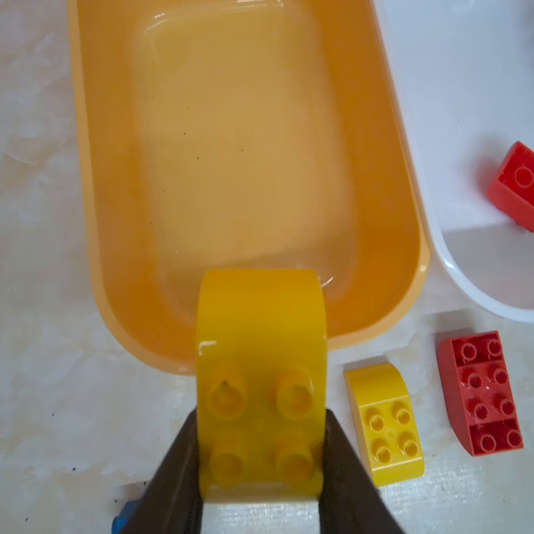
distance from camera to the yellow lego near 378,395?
Roughly 0.192 meters.
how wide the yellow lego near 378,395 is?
About 0.034 meters, judging by the image.
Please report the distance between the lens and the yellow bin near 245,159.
Close to 0.224 meters.
